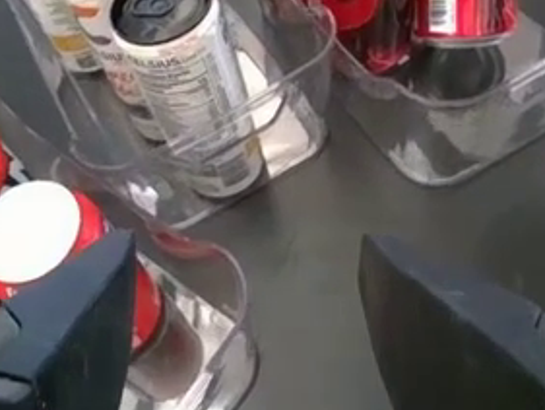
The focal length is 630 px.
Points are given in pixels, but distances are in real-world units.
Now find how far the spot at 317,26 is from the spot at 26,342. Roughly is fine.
35 centimeters
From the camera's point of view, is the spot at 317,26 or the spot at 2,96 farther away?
The spot at 2,96 is the more distant one.
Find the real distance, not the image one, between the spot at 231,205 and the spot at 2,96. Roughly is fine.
Best guess: 24 centimeters.
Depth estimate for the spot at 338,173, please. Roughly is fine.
44 centimeters from the camera.
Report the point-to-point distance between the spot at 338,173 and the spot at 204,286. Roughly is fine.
They're about 12 centimeters apart.
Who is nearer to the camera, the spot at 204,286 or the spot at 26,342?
The spot at 26,342 is in front.
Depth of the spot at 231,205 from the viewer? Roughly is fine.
It's roughly 43 centimeters from the lens.
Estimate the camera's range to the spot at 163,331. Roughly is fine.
It's roughly 40 centimeters from the lens.
